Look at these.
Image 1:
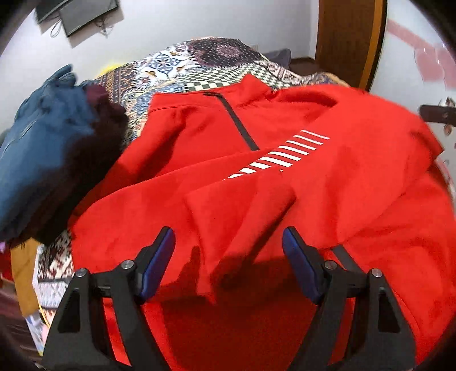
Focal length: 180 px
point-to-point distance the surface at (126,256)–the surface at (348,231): 21.4 cm
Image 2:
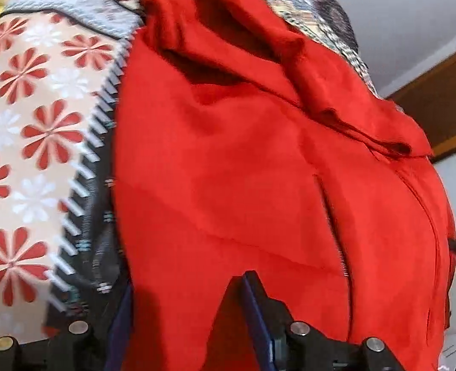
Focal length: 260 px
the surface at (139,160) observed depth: 13.6 cm
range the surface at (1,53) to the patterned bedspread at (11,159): 9.3 cm
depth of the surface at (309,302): 12.5 cm
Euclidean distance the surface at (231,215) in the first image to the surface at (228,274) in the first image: 5.2 cm
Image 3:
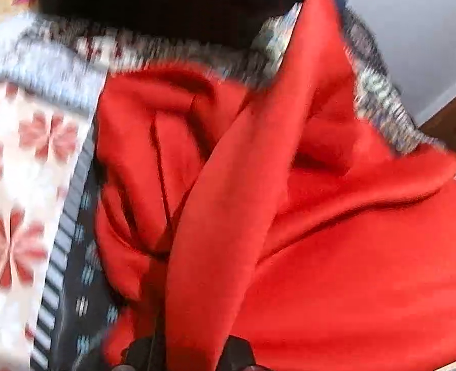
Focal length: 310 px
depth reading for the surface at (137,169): 16.2 cm
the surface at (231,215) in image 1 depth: 15.3 cm
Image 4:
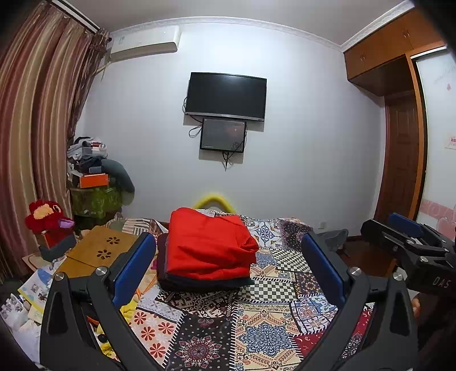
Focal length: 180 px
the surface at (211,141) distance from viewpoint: 151.6 cm
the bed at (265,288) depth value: 50.2 cm
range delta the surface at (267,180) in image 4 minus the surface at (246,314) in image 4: 129.5 cm
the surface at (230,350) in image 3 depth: 8.9 cm
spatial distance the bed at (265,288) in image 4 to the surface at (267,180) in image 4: 126.5 cm
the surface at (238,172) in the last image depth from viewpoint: 165.2 cm
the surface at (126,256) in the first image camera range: 14.7 cm
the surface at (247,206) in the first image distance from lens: 15.7 cm
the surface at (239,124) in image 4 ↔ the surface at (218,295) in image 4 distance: 135.9 cm
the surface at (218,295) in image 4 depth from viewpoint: 46.2 cm
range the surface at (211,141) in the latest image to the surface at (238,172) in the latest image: 39.0 cm
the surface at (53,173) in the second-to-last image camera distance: 15.4 cm
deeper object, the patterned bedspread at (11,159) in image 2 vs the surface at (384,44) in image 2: the surface at (384,44) in image 2
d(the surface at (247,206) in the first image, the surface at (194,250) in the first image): 6.4 cm
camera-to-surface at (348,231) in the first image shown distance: 12.3 cm
